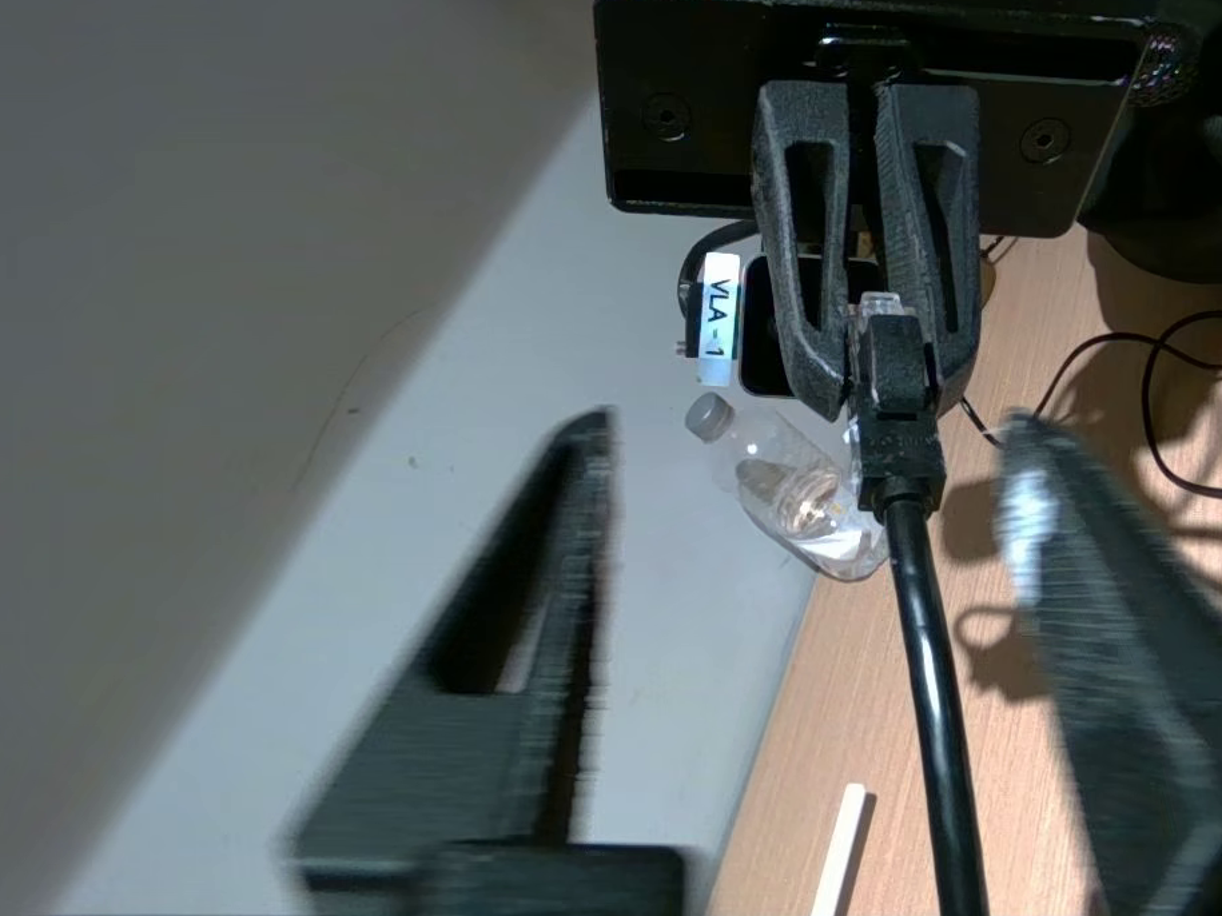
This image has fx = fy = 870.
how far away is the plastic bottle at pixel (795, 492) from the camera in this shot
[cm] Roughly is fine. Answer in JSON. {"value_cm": 63}
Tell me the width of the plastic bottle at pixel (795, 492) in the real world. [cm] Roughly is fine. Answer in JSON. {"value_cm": 7}
